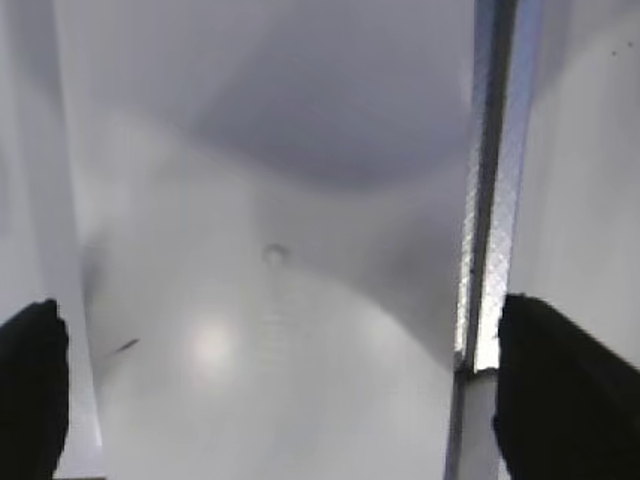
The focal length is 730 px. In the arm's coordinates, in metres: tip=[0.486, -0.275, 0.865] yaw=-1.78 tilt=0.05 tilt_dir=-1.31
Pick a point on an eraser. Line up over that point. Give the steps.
Eraser: at (263, 205)
Spot straight below the gripper: (278, 329)
Error right in the picture ≈ -0.003 m
Error up in the picture ≈ 0.022 m
Picture right, in the arm's axes = (cos(yaw), sin(yaw)) = (cos(-1.78), sin(-1.78)) = (-0.208, -0.978)
Picture up, in the arm's axes = (-sin(yaw), cos(yaw)) = (0.978, -0.208)
Move = error right × picture right + error up × picture up = -0.003 × (-0.208, -0.978) + 0.022 × (0.978, -0.208) = (0.022, -0.002) m
Goal = tip + move = (0.486, -0.275) + (0.022, -0.002) = (0.508, -0.277) m
Length of the move = √(0.022² + (-0.002)²) = 0.022 m
Lined up before moving (within 0.02 m)? 0.022 ≥ 0.02, so no
